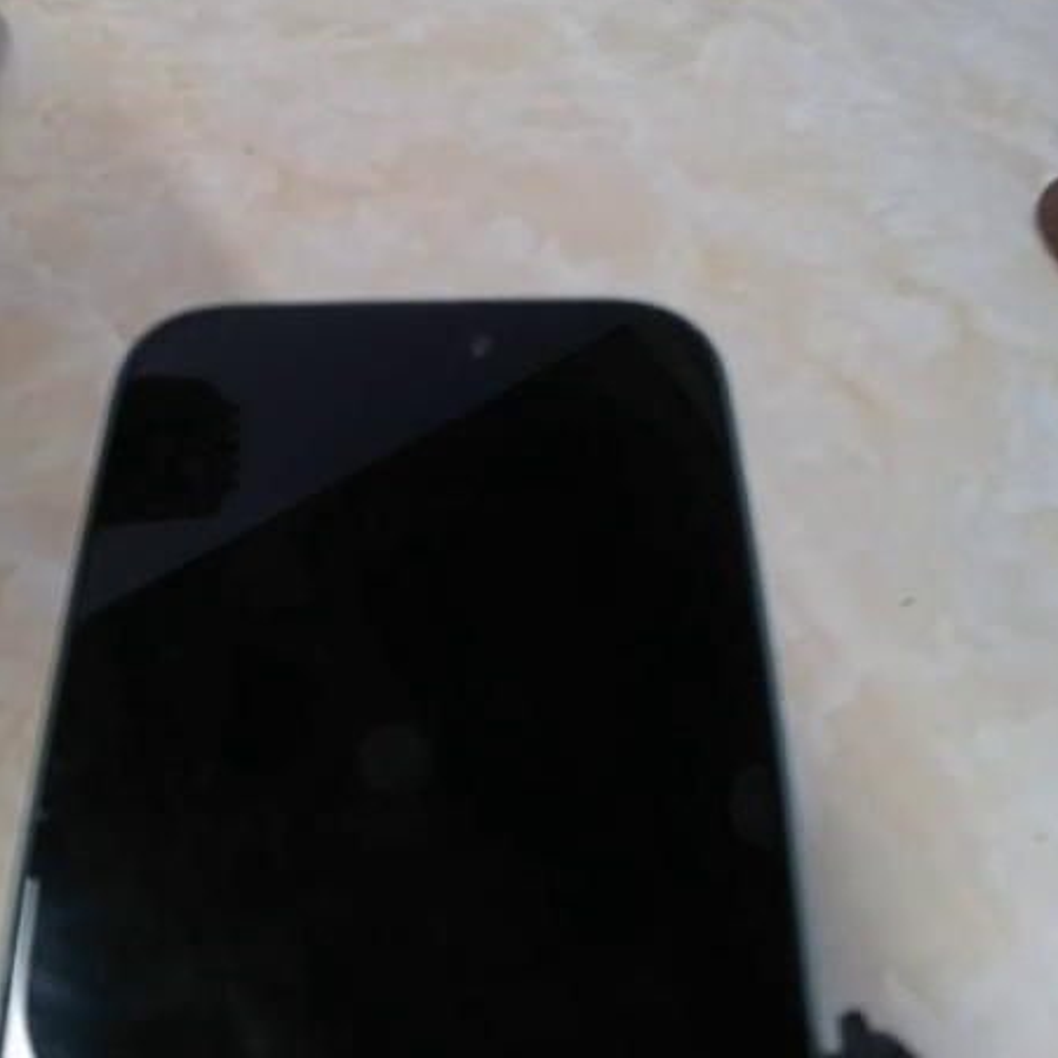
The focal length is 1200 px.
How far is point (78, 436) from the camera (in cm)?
26.1
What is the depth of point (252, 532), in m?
0.12
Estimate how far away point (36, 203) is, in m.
0.32
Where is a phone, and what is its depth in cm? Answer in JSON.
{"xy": [410, 777], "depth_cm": 10.7}
